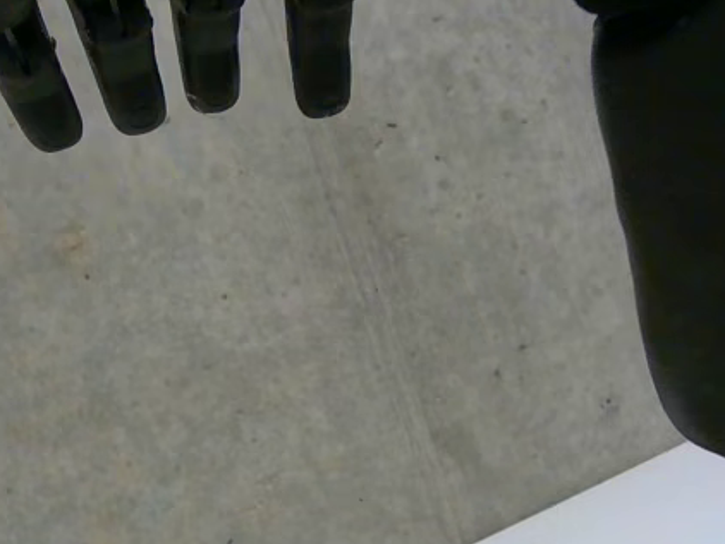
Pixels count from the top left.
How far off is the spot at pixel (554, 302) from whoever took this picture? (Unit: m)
about 0.718 m
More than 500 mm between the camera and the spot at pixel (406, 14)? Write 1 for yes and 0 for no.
1
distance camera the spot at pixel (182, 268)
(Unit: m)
about 0.615 m
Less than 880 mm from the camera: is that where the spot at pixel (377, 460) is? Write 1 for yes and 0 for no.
1
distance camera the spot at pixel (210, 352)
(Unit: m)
about 0.615 m
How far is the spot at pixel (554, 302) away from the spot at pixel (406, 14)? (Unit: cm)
about 33.3 cm
